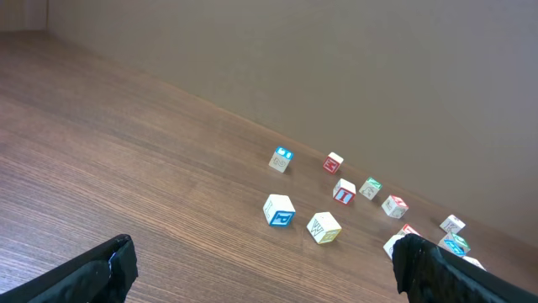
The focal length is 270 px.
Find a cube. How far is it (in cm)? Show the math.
Position in the image: (324, 227)
Opposite edges: (314, 216), (332, 239)
Span in pixels = sqrt((332 - 314)^2 + (239 - 216)^2) = 29 px
Actual span: about 4.1 cm
Depth = focal length * actual span / span in pixels = 270 * 4.1 / 29 = 38.2 cm
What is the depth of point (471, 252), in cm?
53.2
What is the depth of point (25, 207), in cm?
25.3
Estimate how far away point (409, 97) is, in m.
0.562
